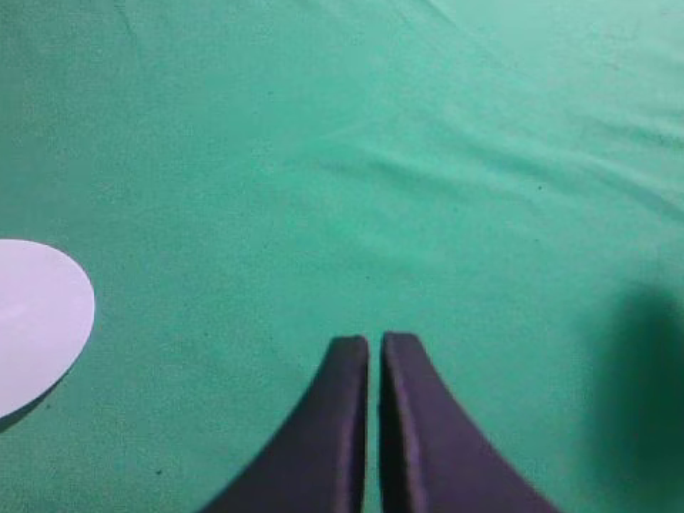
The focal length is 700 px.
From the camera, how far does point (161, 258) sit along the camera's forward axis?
1.333 feet

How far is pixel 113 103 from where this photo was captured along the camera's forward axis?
0.502m

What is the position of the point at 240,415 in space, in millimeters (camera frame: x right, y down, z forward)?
(-48, 75, 341)

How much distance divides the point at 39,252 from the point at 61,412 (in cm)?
10.4

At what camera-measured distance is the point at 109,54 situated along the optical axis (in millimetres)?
542

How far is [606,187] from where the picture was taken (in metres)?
0.407

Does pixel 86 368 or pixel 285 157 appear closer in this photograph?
pixel 86 368

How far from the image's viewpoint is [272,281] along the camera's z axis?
38.9 cm

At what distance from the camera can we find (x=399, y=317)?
14.40 inches

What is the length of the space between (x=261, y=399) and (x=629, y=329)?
183 mm

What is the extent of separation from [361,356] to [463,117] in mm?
373

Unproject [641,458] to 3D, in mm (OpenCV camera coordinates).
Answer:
(130, 87, 309)

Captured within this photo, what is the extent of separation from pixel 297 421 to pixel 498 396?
260mm

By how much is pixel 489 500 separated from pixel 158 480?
28.0 cm

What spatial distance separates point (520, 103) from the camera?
461mm

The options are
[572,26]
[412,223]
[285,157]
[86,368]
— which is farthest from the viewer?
[572,26]

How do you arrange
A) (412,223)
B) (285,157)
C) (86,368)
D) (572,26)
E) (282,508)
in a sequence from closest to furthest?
(282,508) < (86,368) < (412,223) < (285,157) < (572,26)

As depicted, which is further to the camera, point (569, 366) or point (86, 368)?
point (86, 368)

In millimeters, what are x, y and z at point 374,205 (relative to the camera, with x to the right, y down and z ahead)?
(19, -30, 416)

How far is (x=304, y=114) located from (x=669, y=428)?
29.1 cm

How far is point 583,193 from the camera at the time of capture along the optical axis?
1.331ft

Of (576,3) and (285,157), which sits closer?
(285,157)

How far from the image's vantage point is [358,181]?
0.430m
